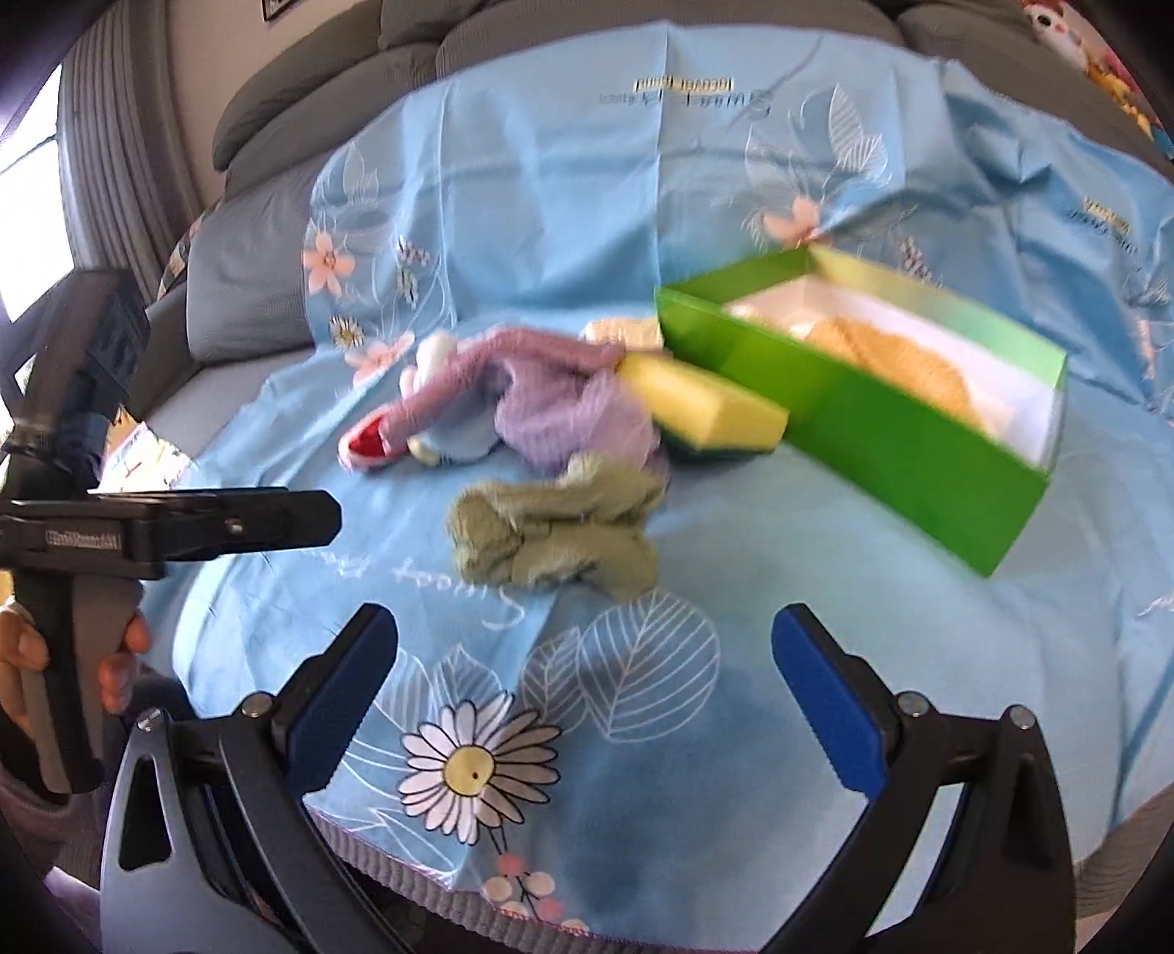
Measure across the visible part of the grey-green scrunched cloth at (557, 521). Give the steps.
True size: about 8.0 cm
Edge pixels: (451, 508), (643, 532)
Apparent size = sqrt((643 - 451)^2 + (532 - 508)^2) = 193 px
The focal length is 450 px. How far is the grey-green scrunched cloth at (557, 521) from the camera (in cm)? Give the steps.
Distance = focal length * true size / apparent size = 450 * 8.0 / 193 = 18.7 cm
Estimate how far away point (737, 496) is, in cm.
23.2
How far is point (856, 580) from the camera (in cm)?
18.0
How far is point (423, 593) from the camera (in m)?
0.22
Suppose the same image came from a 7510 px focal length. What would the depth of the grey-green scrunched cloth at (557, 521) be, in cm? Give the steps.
Distance = focal length * true size / apparent size = 7510 * 8.0 / 193 = 311.3 cm
